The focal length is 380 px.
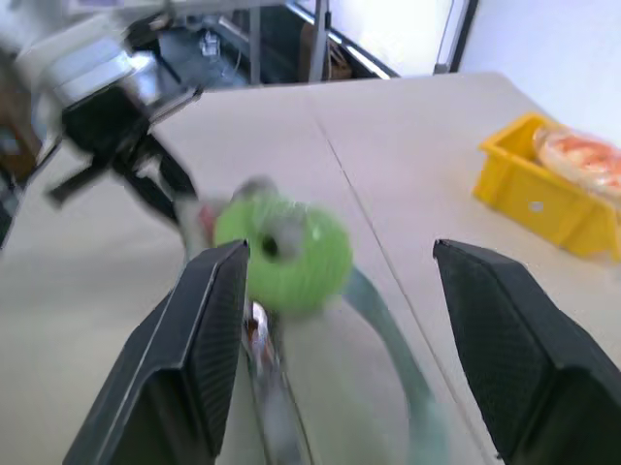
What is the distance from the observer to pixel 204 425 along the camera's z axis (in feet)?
0.211

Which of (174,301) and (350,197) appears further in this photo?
(350,197)

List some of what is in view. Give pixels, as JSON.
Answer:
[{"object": "keychain", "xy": [284, 254]}]

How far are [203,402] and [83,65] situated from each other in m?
0.204

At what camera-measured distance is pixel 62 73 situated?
19.5cm

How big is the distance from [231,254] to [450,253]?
2.07 inches

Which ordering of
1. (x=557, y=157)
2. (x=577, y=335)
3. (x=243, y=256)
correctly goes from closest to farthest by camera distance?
(x=577, y=335)
(x=243, y=256)
(x=557, y=157)

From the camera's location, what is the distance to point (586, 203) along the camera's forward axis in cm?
38.1

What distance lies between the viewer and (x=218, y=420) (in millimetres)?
69

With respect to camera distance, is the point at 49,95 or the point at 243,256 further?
the point at 49,95

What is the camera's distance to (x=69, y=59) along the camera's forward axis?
0.195m

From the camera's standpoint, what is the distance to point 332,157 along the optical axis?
0.535 metres

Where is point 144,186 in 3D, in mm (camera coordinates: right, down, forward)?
(-116, -33, 273)

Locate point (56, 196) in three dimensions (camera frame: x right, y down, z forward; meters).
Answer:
(-0.165, -0.025, 0.252)

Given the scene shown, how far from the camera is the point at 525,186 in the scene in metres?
0.417

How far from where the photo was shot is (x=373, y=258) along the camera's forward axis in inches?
15.58

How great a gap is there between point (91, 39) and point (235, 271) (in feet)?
0.604

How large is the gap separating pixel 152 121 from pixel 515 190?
0.382 m
